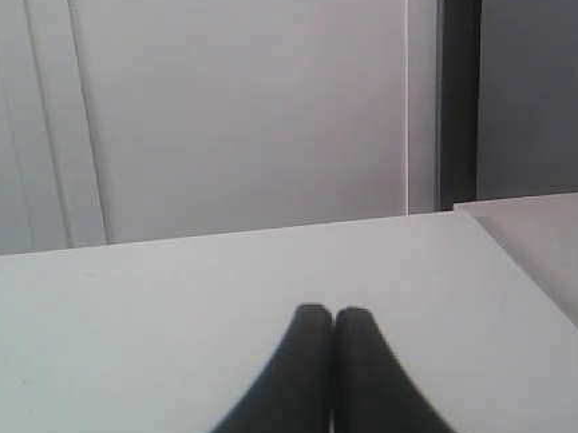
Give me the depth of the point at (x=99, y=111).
103.1 cm.
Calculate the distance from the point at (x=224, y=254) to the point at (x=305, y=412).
66.5 cm.
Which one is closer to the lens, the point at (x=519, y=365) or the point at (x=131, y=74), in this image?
The point at (x=519, y=365).
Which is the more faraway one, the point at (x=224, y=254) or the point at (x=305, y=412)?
The point at (x=224, y=254).
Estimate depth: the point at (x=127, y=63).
100.5 cm.
